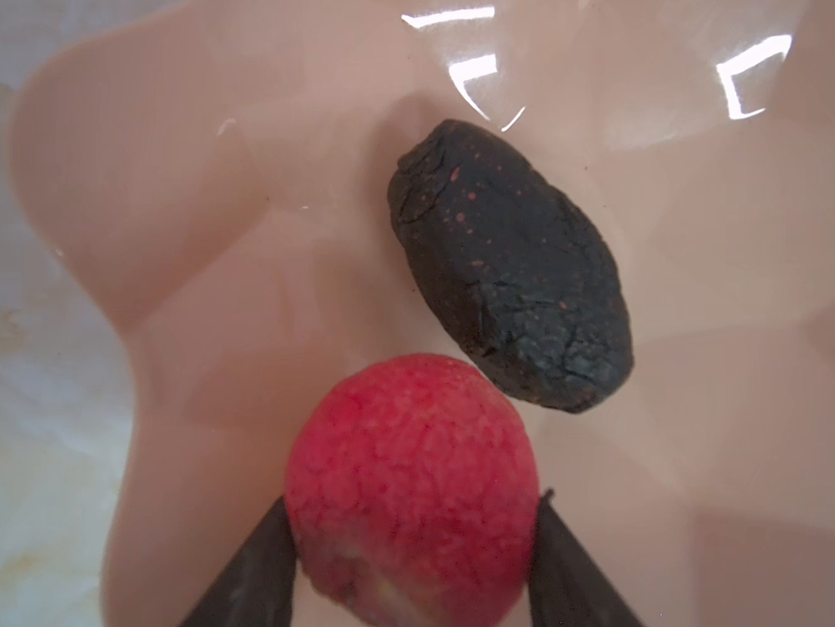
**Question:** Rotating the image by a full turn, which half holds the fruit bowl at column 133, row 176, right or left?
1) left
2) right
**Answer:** 1)

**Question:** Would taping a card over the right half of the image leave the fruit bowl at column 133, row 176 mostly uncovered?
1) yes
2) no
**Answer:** 1)

